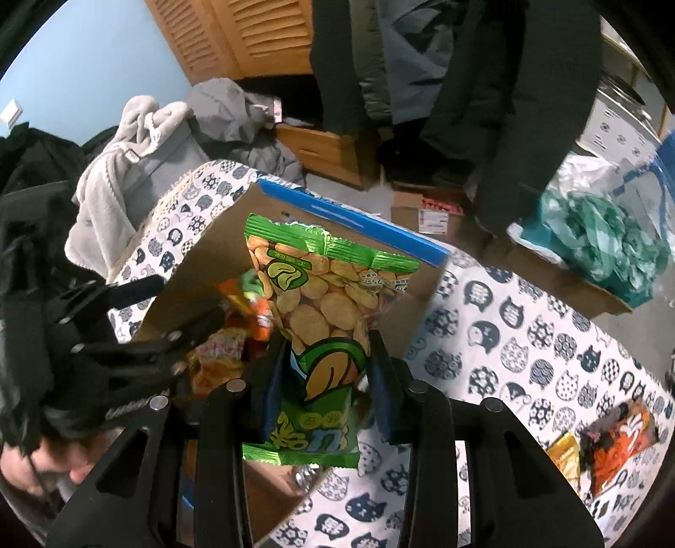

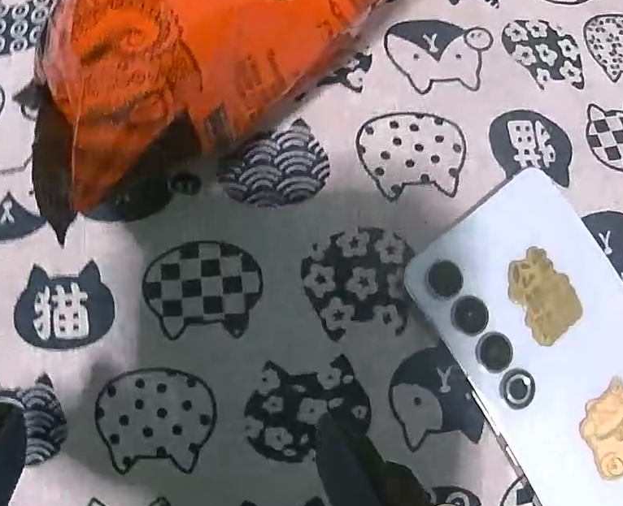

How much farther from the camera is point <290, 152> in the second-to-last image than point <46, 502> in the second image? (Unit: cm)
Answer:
71.9 cm
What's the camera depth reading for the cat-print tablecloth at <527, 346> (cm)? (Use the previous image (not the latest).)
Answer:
22.7 cm
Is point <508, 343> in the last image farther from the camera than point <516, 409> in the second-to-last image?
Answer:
no
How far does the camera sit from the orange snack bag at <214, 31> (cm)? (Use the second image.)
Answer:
11.9 cm
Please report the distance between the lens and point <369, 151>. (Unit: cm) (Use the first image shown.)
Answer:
72.8 cm
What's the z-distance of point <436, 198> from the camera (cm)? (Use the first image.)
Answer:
67.5 cm
